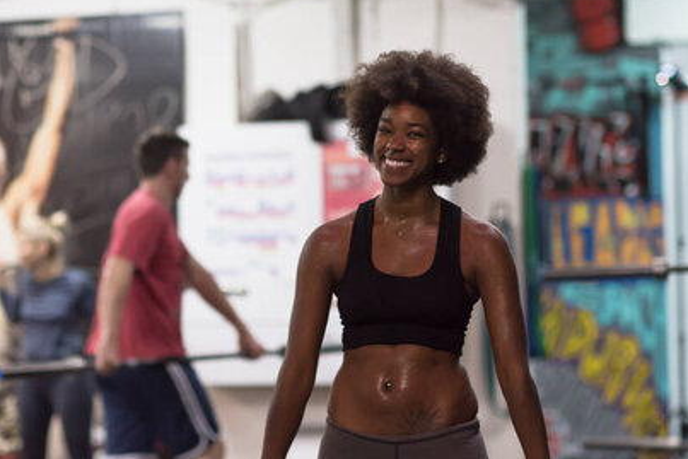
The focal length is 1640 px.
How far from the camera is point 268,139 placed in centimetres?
768

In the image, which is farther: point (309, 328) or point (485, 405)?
point (485, 405)

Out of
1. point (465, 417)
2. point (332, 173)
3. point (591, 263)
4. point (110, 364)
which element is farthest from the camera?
point (591, 263)

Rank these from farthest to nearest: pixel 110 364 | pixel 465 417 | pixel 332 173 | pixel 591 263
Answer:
1. pixel 591 263
2. pixel 332 173
3. pixel 110 364
4. pixel 465 417

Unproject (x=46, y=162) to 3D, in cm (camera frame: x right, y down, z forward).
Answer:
(-147, -33, 806)

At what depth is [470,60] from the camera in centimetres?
778

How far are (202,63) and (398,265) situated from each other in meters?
4.75

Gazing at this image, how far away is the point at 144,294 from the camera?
5.85 m

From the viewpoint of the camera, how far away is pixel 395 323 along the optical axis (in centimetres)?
332

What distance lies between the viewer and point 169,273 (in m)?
5.90

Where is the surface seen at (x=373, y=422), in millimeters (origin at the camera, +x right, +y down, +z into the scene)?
(59, 390, 3330)

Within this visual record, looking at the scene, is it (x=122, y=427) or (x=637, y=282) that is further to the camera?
(x=637, y=282)

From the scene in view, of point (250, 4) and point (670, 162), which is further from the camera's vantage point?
point (670, 162)

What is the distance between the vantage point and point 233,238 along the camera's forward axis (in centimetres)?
773

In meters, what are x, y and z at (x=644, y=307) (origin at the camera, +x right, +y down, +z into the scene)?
(1.75, 0.46, 9.61)

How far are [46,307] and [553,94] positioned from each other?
11.9ft

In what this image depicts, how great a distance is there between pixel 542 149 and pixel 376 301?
20.7 ft

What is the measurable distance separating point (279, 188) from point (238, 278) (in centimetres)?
47

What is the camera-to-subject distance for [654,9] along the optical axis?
9.74 metres

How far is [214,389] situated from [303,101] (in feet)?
4.77

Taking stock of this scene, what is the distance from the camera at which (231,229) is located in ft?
25.4

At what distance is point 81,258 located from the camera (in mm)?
7996

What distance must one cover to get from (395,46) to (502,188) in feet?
2.79
